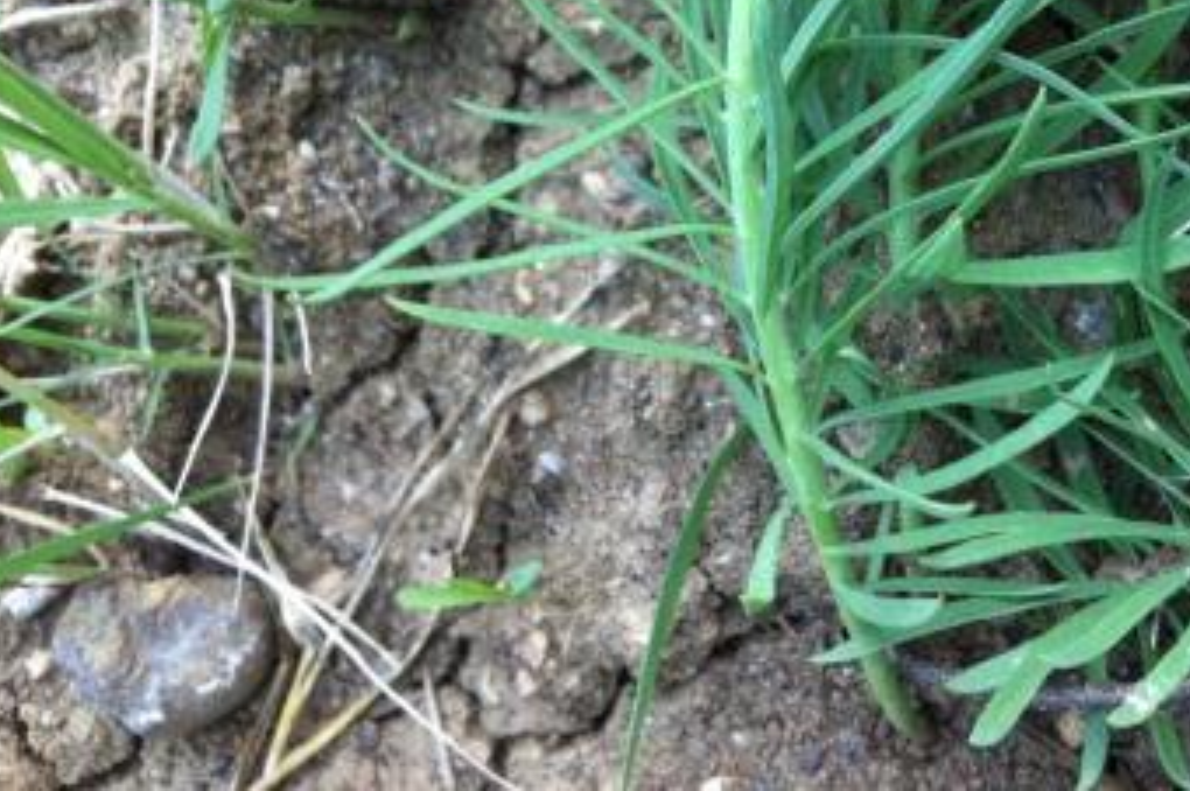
What is the longest dimension of the white dry stalk at 264,411? No need to be exact. 30 mm
What is the longest dimension of the small pebble at 166,652? No need to be exact. 22 mm
Which of the small pebble at 166,652 and the narrow green leaf at 1174,663 is at the greater distance from the camera? the small pebble
Find the depth of the white dry stalk at 264,411. No need to be exact. 257 mm
